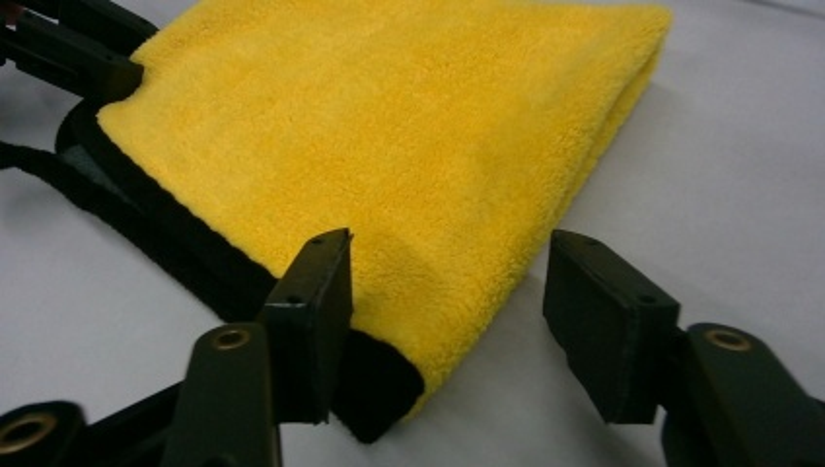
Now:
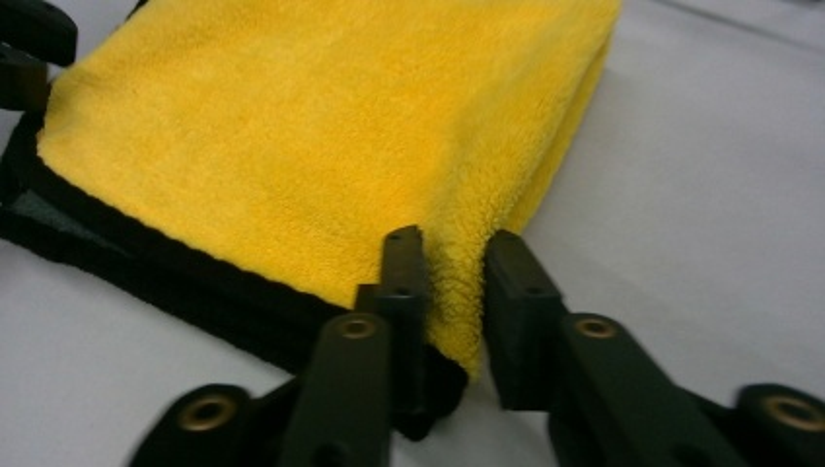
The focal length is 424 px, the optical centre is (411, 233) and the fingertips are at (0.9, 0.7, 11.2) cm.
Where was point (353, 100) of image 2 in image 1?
[376, 91]
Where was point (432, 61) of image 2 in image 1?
[464, 59]
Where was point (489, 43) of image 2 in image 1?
[525, 51]
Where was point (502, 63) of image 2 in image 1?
[535, 76]
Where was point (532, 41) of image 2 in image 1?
[568, 57]
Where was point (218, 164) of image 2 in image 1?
[240, 140]
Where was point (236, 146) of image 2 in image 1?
[259, 126]
